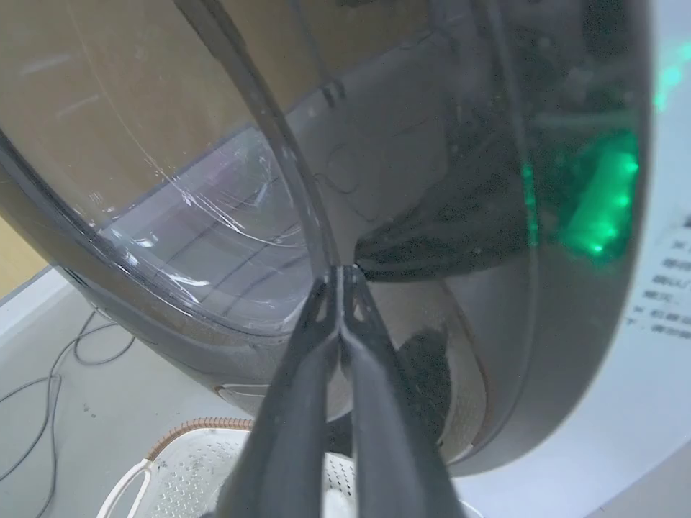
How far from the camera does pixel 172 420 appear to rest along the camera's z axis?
23.72 inches

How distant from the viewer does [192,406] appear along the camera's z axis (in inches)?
24.05

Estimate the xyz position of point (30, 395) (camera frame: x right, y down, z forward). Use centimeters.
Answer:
(-65.5, 28.5, 69.2)

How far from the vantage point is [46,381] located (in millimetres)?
709

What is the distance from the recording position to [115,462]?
564 millimetres

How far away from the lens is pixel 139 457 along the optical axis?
1.835ft

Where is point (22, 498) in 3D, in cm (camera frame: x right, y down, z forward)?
(-53.9, 40.1, 54.3)

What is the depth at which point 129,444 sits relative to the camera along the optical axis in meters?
0.583

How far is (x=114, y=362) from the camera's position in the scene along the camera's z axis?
0.713 meters

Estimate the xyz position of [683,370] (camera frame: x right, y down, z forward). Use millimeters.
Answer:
(112, 37, 115)

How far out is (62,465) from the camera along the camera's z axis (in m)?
0.575

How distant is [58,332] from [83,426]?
31.4cm

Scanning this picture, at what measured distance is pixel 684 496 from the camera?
0.415 metres

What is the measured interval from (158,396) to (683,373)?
72.8cm

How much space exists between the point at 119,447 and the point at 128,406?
74 mm

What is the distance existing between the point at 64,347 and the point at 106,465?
1.166ft
